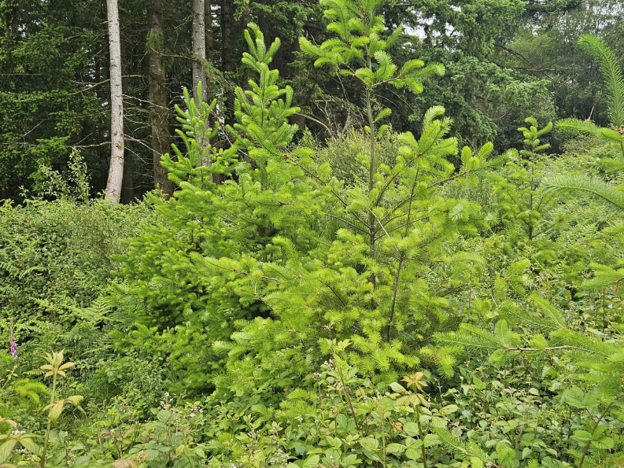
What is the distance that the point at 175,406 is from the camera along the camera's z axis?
3422 millimetres

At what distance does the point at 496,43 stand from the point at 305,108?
9065 mm

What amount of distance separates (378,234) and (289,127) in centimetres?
99

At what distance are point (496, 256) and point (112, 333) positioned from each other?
134 inches

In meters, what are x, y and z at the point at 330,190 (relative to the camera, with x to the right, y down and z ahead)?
(0.12, -0.26, 2.79)

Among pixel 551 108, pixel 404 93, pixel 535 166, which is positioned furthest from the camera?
pixel 551 108

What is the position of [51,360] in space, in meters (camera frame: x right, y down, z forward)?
(-0.81, 0.40, 1.53)

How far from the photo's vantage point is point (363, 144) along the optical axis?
9.67 meters

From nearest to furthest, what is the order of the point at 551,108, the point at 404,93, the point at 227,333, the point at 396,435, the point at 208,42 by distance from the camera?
the point at 396,435 → the point at 227,333 → the point at 208,42 → the point at 404,93 → the point at 551,108

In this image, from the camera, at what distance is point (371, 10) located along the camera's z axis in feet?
8.55

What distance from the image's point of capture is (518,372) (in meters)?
2.45

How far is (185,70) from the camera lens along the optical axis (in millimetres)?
12424

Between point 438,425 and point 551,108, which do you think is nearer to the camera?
point 438,425

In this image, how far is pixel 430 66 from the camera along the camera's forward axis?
2.67 metres

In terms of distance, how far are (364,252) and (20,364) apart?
145 inches

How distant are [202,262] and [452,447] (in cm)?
190

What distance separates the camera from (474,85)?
12947mm

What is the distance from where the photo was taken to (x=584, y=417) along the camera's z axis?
201 centimetres

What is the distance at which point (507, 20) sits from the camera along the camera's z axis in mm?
12747

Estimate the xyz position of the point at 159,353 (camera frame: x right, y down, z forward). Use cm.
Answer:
(-123, 98, 390)

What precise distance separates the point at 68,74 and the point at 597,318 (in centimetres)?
1289

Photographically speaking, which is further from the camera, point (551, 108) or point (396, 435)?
point (551, 108)

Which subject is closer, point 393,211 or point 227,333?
point 393,211
